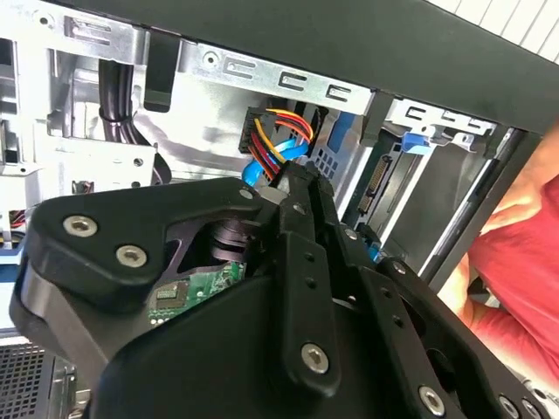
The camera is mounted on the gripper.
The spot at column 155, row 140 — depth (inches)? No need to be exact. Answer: ~12 inches
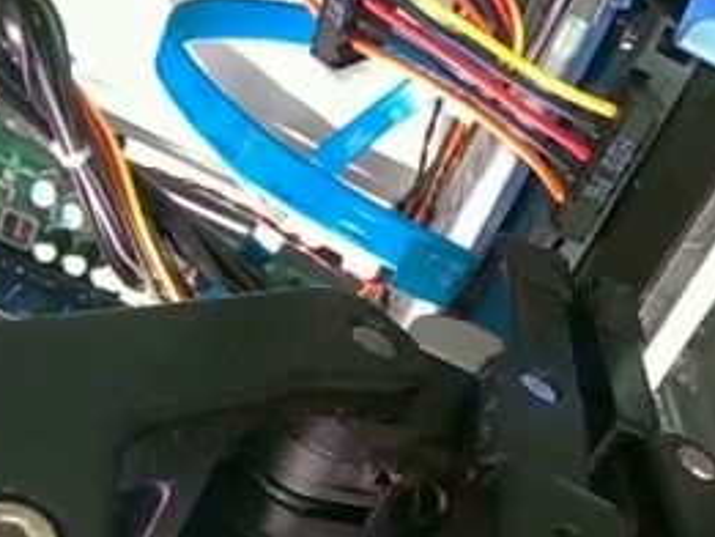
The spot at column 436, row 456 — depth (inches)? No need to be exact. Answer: ~4 inches
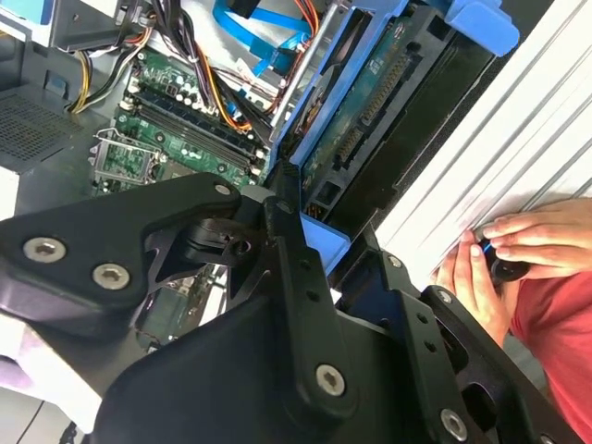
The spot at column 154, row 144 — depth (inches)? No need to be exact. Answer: ~16 inches
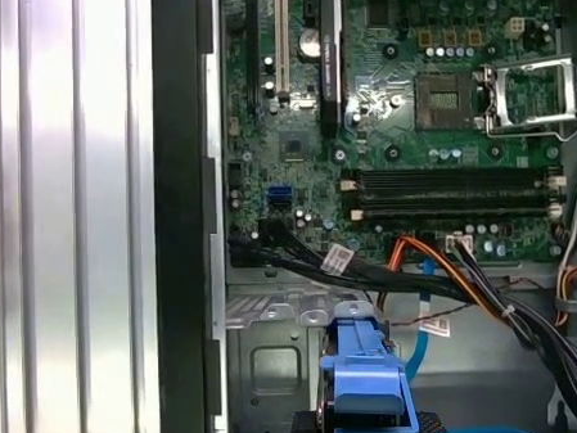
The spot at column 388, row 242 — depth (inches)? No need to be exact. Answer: ~14 inches
